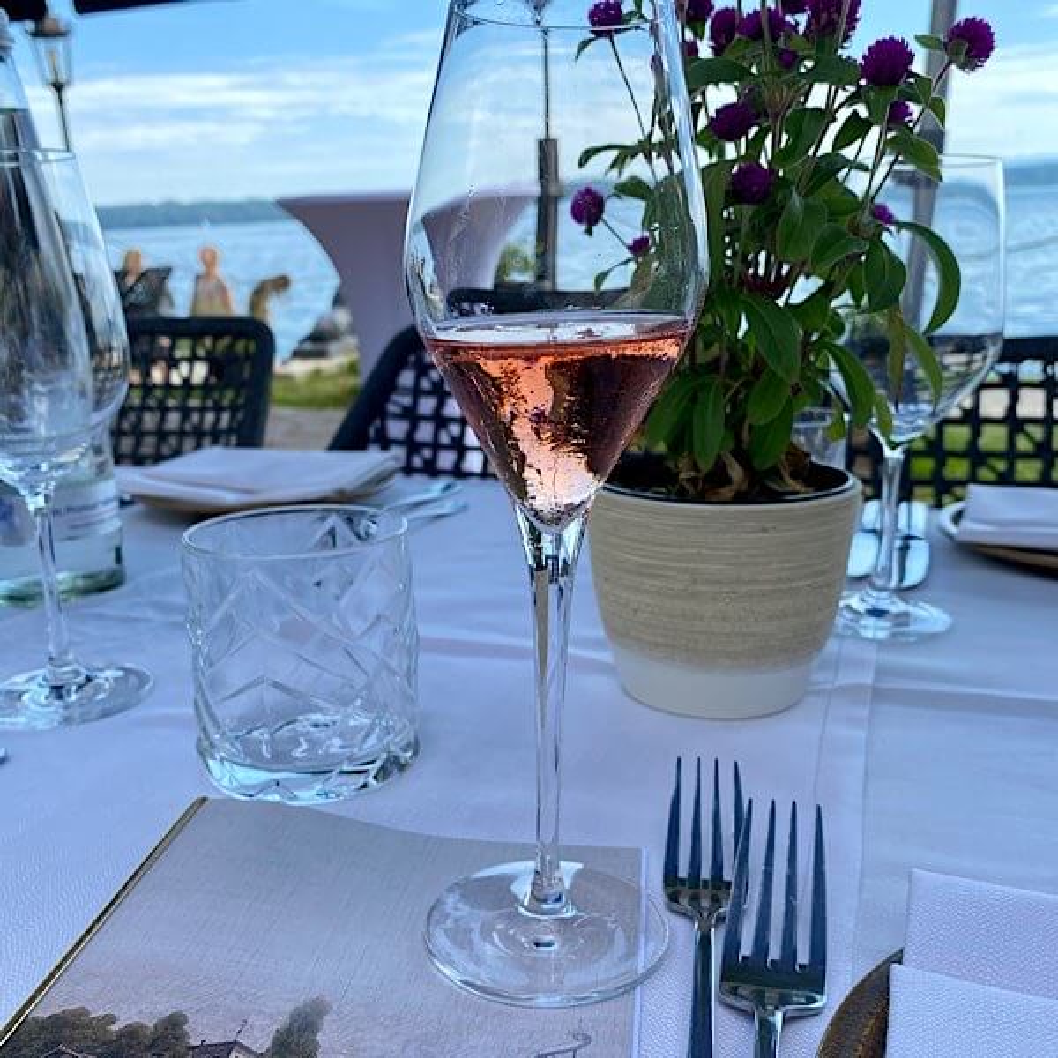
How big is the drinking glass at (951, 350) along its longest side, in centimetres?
23.3
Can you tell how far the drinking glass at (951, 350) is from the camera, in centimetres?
80.4
